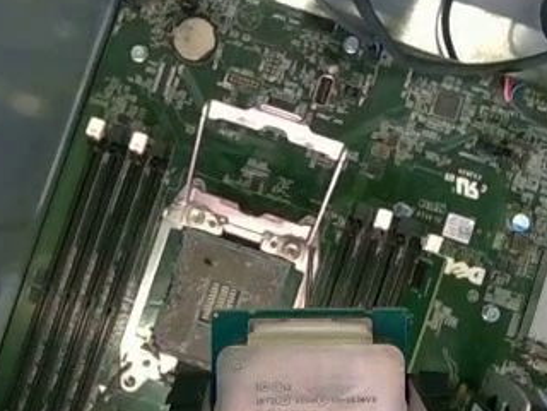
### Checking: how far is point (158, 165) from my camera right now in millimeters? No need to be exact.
317 mm

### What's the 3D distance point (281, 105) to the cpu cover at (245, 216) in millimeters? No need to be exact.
55 mm

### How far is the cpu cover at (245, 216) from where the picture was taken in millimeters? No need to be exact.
312 mm

